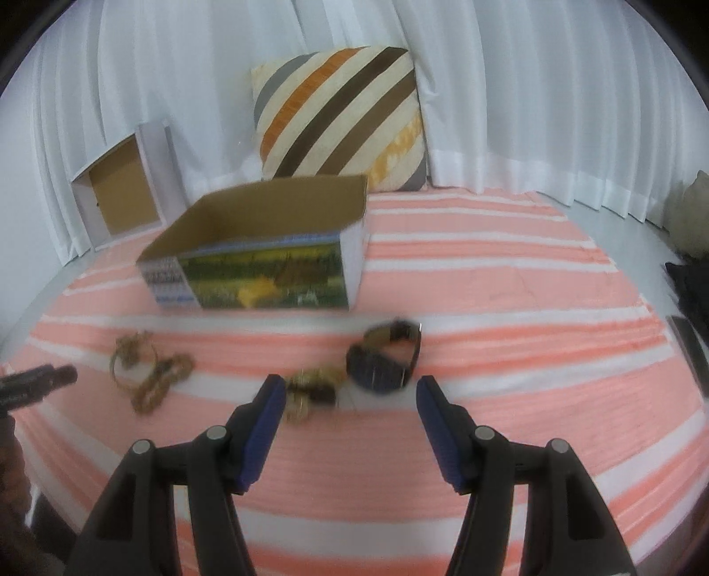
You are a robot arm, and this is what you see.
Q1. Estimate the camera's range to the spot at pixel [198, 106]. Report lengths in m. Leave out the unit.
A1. 0.470

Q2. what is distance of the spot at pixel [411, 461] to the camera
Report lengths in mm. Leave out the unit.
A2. 154

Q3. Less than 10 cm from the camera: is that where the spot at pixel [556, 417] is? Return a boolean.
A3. false

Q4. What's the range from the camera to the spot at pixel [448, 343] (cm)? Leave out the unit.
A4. 22.8

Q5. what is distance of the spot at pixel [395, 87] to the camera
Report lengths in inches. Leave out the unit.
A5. 17.5

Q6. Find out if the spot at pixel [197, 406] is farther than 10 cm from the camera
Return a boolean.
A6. true

